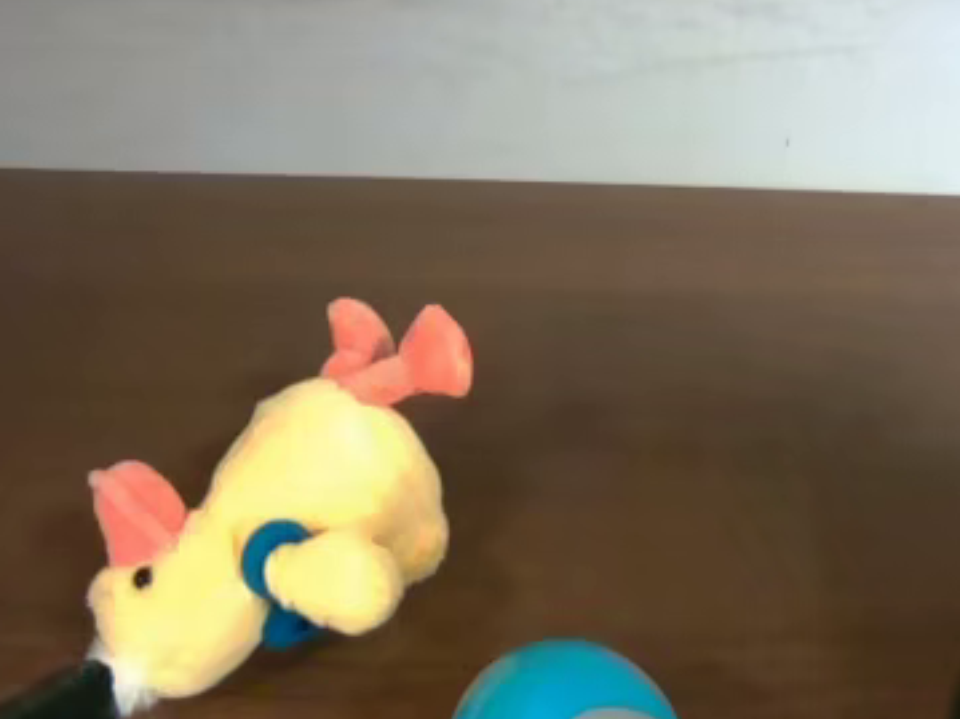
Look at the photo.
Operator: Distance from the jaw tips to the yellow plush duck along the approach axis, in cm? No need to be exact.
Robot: 14 cm more.
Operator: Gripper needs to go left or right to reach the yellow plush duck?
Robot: Left, that's it.
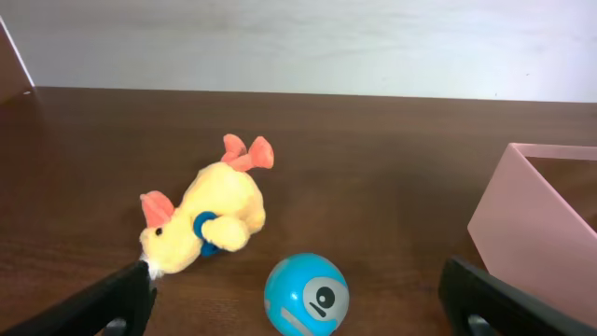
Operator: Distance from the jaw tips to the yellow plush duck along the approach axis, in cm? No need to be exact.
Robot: 13 cm more.
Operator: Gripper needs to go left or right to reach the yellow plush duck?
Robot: Left, that's it.
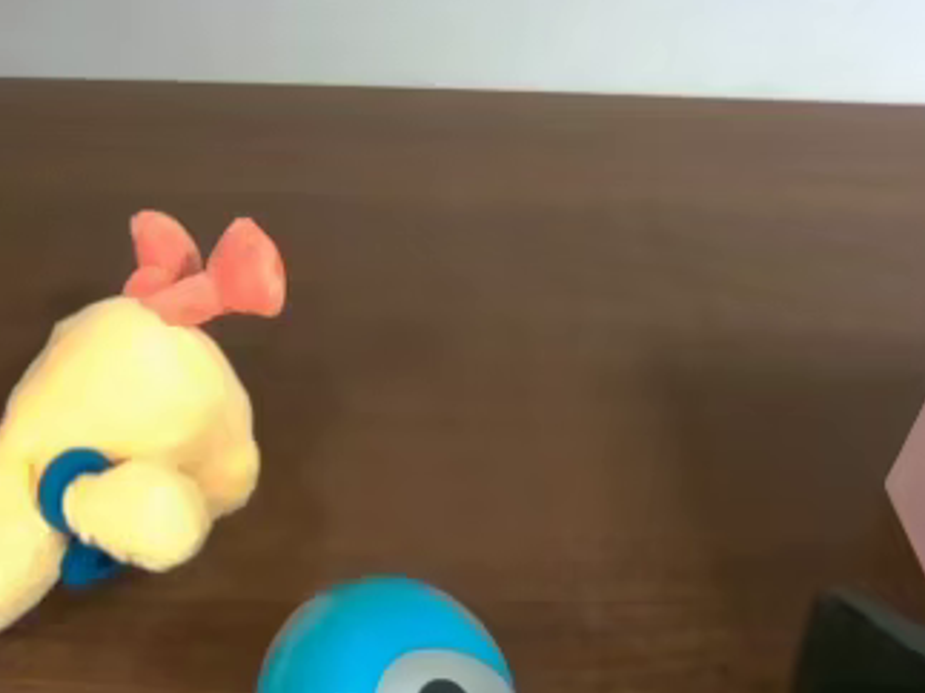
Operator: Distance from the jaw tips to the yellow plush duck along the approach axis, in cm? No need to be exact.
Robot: 14 cm more.
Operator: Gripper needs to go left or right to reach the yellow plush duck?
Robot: Left, that's it.
